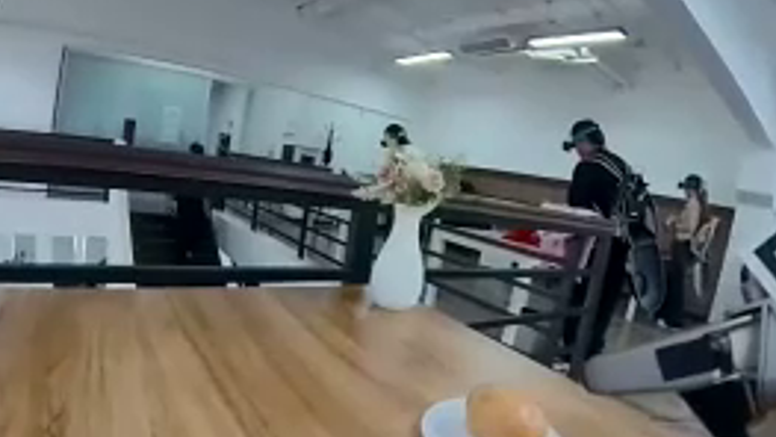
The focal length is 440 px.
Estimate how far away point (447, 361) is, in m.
0.605
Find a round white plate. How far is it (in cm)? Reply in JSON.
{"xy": [444, 426], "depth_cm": 42.5}
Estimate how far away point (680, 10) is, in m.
1.863
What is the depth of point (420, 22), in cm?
510.3
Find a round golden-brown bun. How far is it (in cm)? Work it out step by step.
Location: (503, 417)
Edges: (467, 420), (547, 420)
Apparent size = 547 - 467 = 80 px
Actual size ≈ 7.8 cm
Distance from the camera = focal length × actual size / apparent size = 440 × 7.8 / 80 = 42.9 cm
